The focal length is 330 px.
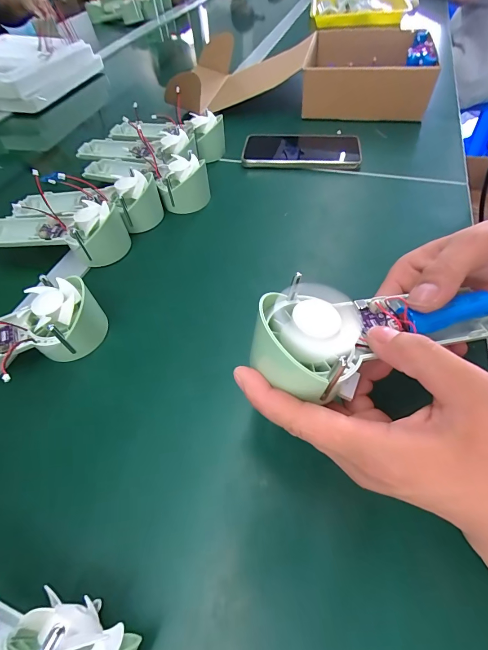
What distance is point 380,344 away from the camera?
0.177 m

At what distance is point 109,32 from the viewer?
1258 millimetres

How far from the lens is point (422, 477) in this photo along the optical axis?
149 millimetres

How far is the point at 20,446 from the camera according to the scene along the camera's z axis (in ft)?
0.768

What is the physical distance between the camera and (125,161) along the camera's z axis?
444mm

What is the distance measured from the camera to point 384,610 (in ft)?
0.636

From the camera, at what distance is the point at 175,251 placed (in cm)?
37.6

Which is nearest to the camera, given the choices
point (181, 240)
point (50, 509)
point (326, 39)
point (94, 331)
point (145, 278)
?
point (50, 509)

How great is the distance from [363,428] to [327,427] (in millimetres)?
16

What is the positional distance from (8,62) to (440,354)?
3.012ft

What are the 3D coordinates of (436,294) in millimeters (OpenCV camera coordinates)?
(113, -18, 192)

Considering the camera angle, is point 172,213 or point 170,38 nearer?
point 172,213

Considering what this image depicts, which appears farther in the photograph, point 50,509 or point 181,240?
point 181,240

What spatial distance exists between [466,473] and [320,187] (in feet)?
1.236

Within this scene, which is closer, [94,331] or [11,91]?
[94,331]

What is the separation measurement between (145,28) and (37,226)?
102.9cm

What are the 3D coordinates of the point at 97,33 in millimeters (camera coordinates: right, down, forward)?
(-560, -1113, 1246)

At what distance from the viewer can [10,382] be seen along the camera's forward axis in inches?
9.91

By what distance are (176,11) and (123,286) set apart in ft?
4.607

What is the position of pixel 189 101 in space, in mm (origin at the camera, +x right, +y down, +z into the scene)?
(-96, -396, 577)

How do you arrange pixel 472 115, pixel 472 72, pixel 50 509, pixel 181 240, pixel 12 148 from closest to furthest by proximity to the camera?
1. pixel 50 509
2. pixel 181 240
3. pixel 12 148
4. pixel 472 72
5. pixel 472 115

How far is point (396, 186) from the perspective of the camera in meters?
0.422

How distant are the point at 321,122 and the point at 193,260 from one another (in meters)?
0.358
